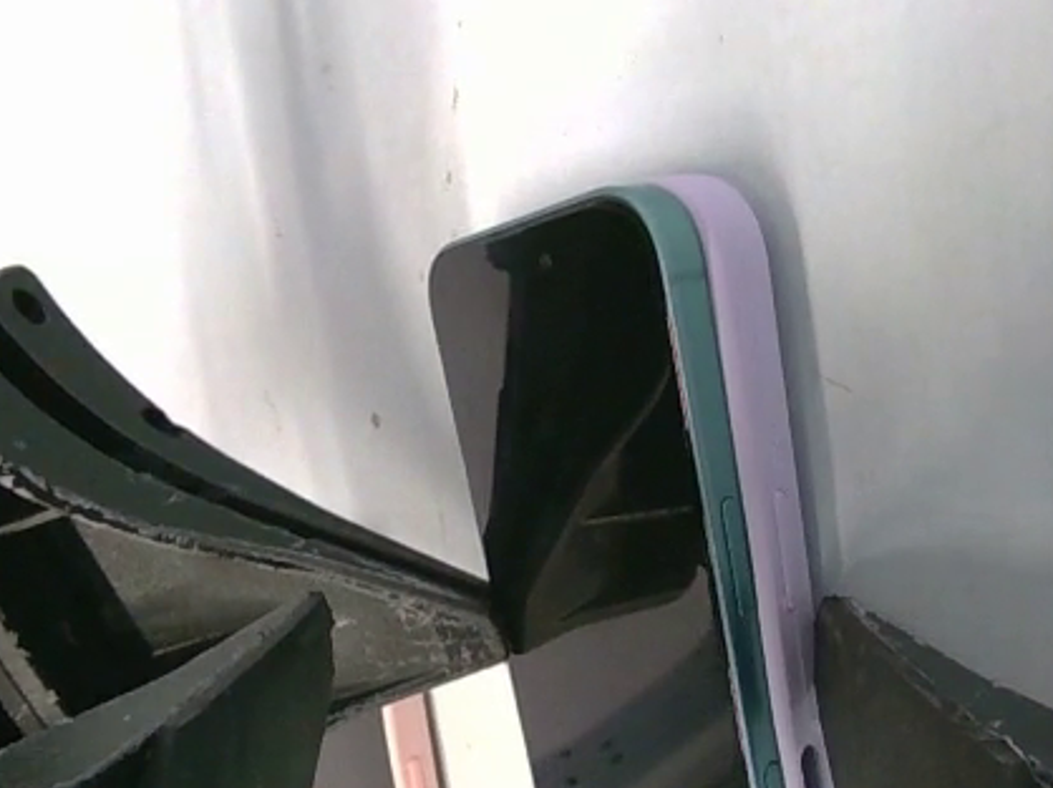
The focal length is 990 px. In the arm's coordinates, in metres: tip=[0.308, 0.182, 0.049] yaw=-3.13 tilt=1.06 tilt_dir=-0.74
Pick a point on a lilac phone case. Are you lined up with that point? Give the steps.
Lilac phone case: pixel (726, 222)
Spot straight below the gripper: (644, 596)
Error right in the image ≈ 0.010 m
Error up in the image ≈ 0.058 m
Image right, in the arm's axes = (cos(yaw), sin(yaw)) = (cos(-3.13), sin(-3.13)) = (-1.000, -0.012)
Image up, in the arm's axes = (-sin(yaw), cos(yaw)) = (0.012, -1.000)
Move = error right × image right + error up × image up = 0.010 × (-1.000, -0.012) + 0.058 × (0.012, -1.000) = (-0.009, -0.058) m
Target = tip + move = (0.308, 0.182) + (-0.009, -0.058) = (0.299, 0.124) m
Length of the move = √((-0.009)² + (-0.058)²) = 0.059 m
Lined up (within 0.02 m)? 0.059 ≥ 0.02, so no
